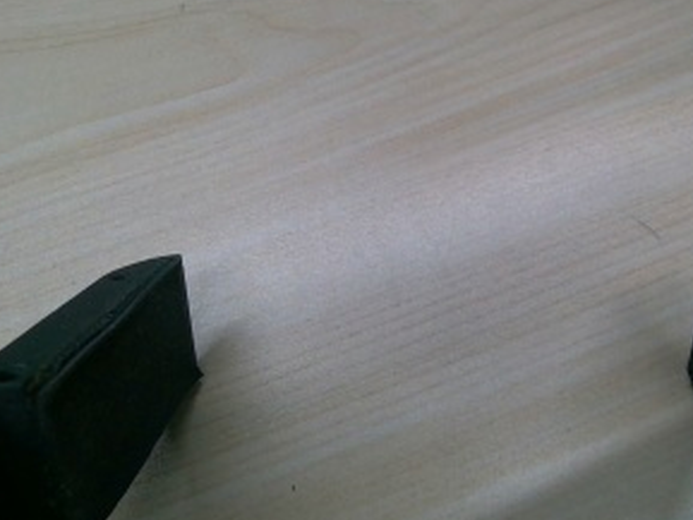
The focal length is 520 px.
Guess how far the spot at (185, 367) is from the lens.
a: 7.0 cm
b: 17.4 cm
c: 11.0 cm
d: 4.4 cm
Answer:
c
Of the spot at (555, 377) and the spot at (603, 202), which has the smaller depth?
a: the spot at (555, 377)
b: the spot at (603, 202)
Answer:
a
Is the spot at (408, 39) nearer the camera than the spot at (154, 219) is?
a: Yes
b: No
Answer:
b
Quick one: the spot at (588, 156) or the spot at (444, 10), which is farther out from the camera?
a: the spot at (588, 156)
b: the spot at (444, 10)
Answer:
b
